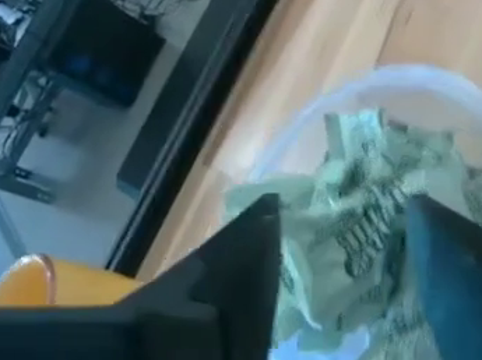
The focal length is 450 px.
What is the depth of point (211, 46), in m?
2.24
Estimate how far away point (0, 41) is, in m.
2.73
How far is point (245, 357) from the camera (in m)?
0.07
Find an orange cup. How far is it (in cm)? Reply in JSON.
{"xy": [18, 289], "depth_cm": 23.5}
